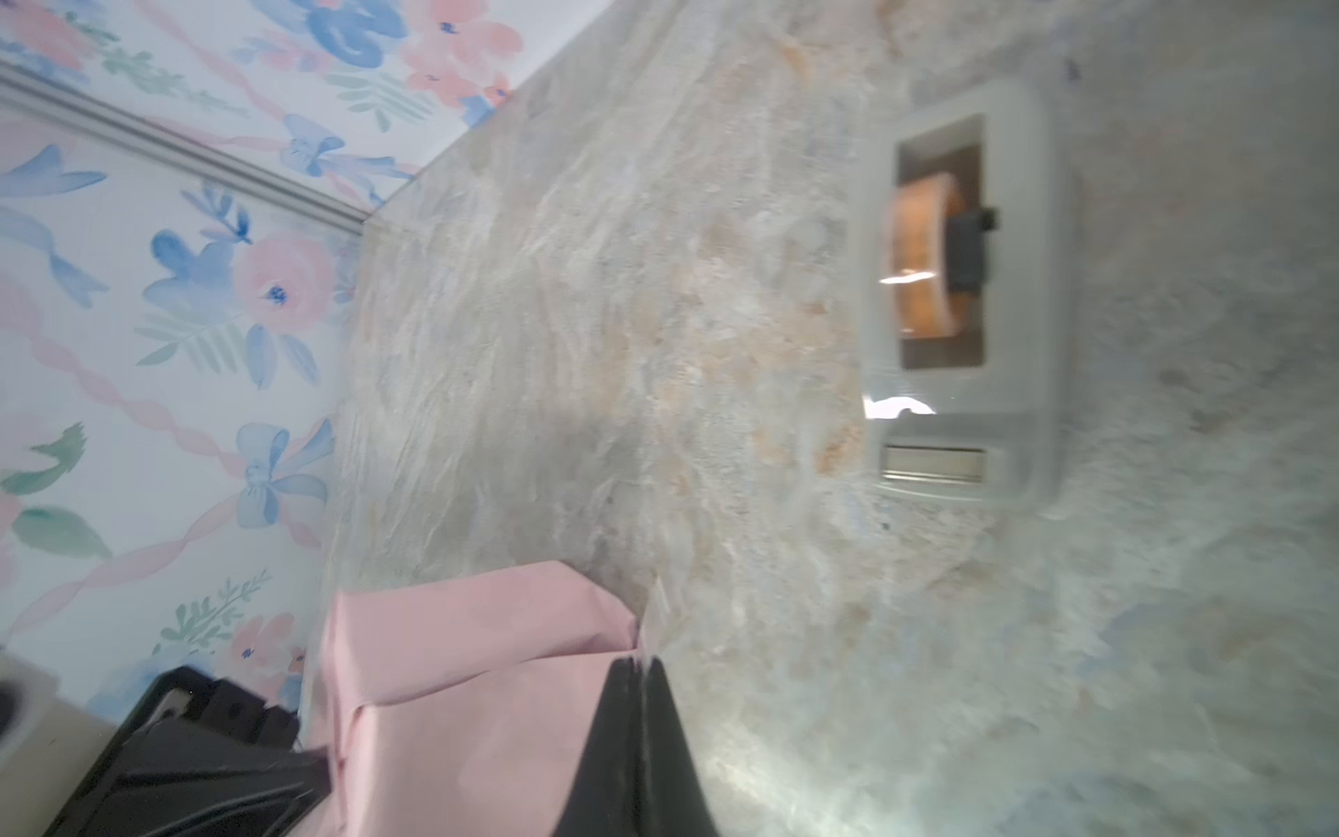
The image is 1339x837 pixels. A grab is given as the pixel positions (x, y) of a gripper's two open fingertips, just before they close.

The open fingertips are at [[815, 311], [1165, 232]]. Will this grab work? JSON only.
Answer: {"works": true}

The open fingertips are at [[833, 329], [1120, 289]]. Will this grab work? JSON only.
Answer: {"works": true}

